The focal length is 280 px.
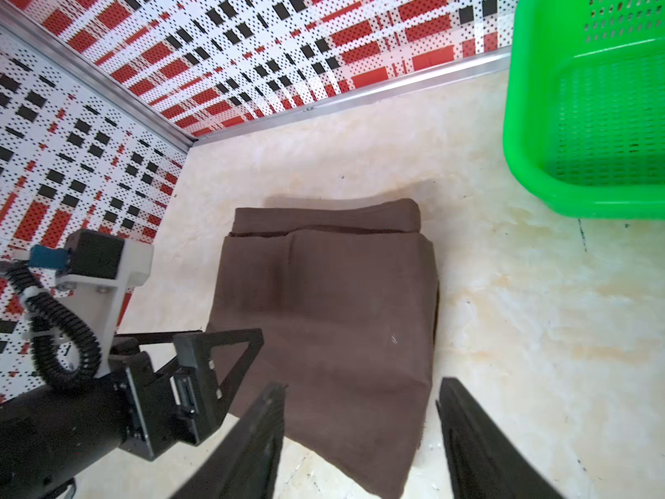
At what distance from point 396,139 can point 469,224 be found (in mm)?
178

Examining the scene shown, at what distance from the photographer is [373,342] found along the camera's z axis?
0.30 meters

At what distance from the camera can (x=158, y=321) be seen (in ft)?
1.81

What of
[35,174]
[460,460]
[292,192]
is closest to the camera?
[460,460]

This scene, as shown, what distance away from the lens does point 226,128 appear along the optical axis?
0.69 m

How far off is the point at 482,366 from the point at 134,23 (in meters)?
0.70

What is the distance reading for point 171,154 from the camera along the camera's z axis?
0.78 meters

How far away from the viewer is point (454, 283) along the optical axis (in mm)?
305

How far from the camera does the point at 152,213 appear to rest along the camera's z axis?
0.74m

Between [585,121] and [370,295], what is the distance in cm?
30.4

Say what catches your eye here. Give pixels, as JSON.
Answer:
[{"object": "bright green mesh basket", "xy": [531, 181]}]

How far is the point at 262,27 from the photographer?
1.495ft

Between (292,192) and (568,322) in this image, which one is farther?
(292,192)

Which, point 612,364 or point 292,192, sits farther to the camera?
point 292,192

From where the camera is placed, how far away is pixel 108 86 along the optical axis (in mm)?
628

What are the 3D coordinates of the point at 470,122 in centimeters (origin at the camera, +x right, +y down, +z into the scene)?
(19.2, -16.4, 36.8)

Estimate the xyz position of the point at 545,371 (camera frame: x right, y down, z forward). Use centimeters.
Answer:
(19.4, 10.3, 23.8)

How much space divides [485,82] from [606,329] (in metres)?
0.33
